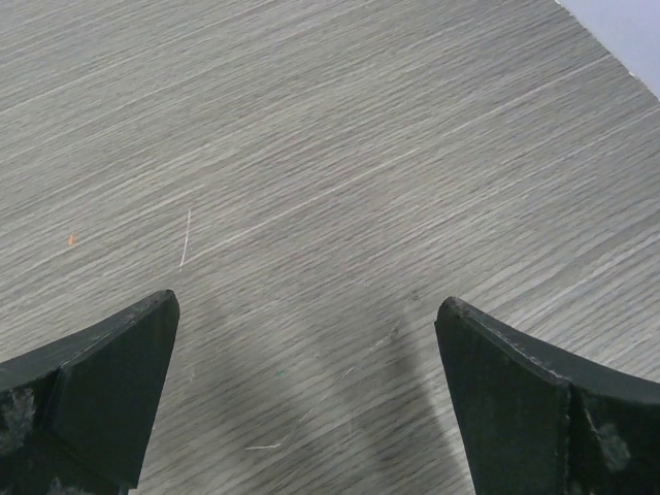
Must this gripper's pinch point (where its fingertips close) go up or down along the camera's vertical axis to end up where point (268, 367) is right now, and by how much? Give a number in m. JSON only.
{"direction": "down", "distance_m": 0.028}

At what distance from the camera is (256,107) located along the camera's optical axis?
22.9 centimetres

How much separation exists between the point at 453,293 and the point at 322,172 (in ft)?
0.268

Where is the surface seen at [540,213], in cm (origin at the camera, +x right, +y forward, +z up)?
(9.5, 20.4, 1.5)

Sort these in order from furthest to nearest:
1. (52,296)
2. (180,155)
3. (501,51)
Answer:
(501,51)
(180,155)
(52,296)

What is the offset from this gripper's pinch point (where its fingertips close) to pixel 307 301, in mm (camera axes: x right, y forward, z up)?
(-1, 39, -3)

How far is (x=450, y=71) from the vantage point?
0.780 ft

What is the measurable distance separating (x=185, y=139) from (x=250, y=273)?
81mm

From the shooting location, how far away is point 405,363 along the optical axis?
0.584 feet

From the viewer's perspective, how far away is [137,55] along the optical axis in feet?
0.803

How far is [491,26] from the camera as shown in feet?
0.822

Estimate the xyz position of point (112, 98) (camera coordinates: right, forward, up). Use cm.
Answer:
(-11.6, 23.3, 7.9)

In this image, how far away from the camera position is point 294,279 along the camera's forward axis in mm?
192

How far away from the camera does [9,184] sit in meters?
0.212

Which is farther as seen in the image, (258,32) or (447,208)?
(258,32)

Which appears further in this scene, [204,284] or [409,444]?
[204,284]

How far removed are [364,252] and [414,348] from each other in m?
0.046

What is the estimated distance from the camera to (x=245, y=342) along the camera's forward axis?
18.1cm

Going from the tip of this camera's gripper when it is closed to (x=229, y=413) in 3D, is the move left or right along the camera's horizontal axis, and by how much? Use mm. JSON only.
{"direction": "left", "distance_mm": 30}

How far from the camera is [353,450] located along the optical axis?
6.52 inches

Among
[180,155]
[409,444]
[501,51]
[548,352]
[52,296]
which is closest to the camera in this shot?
[548,352]

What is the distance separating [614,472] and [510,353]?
0.033 meters

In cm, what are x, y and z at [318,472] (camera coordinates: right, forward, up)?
(-0.4, 16.2, -8.3)

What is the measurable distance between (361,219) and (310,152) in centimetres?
4.4

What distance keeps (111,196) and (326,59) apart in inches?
5.20

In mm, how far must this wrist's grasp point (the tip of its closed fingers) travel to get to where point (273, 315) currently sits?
41
